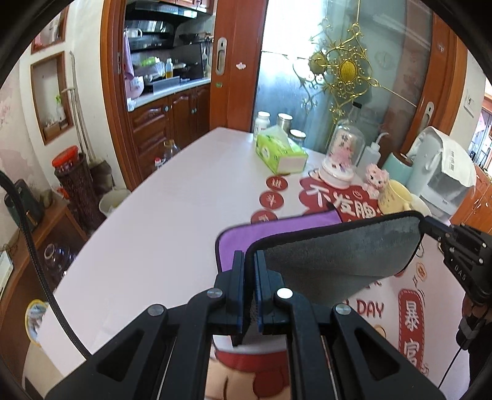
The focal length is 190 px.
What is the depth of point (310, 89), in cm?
54.7
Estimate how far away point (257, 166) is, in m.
0.52
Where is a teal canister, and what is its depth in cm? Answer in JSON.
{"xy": [398, 166], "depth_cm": 45.7}
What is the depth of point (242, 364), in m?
0.19
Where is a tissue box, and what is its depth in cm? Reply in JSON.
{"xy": [282, 157], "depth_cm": 46.4}
